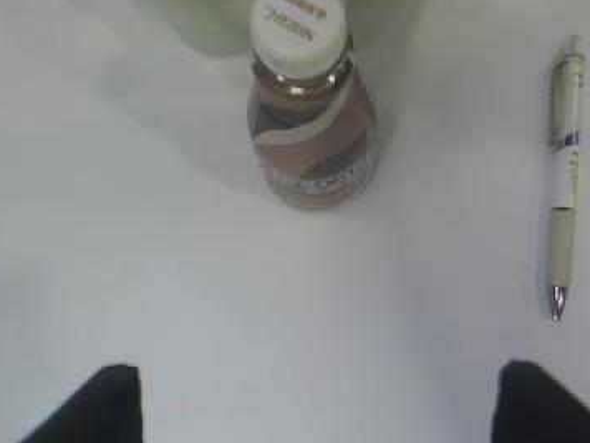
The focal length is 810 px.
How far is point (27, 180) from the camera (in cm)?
43.1
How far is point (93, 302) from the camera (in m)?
0.413
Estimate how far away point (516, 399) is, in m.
0.106
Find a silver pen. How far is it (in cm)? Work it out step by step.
Pixel: (567, 77)
Opposite edges: (553, 319), (569, 40)
Apparent size = sqrt((569 - 553)**2 + (319 - 40)**2) = 279 px
Physical size ~ 14.8 cm
Depth = focal length * physical size / apparent size = 810 * 14.8 / 279 = 43.0 cm
